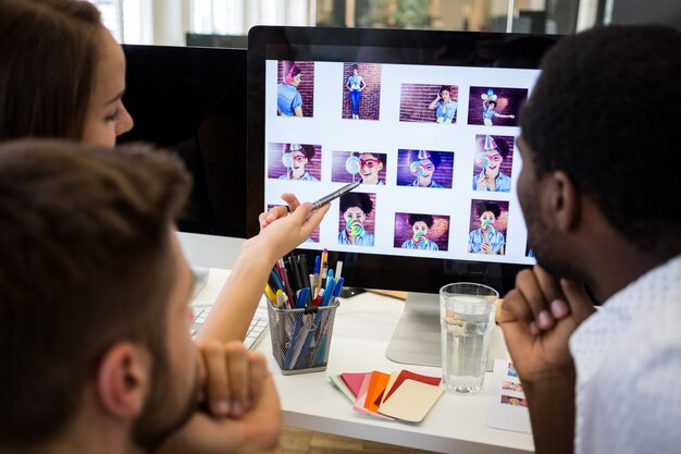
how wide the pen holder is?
0.3 feet
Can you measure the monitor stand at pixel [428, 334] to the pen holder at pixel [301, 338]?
0.8 feet
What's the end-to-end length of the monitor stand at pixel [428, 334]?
0.6 feet
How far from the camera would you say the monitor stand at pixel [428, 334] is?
5.6 feet
